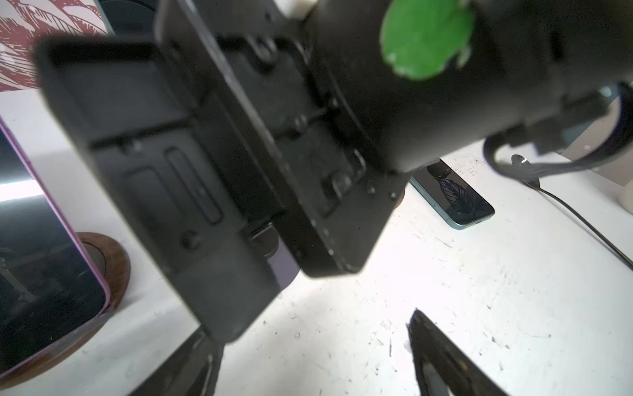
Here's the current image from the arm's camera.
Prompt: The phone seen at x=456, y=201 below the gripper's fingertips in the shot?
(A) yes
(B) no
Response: (B)

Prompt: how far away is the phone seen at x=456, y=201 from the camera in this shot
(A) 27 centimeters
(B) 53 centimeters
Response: (A)

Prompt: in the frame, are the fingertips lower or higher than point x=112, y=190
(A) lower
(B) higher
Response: (A)

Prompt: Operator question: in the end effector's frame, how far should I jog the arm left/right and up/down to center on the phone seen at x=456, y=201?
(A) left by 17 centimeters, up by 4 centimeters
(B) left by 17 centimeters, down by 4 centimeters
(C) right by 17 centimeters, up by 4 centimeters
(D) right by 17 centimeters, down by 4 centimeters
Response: (D)

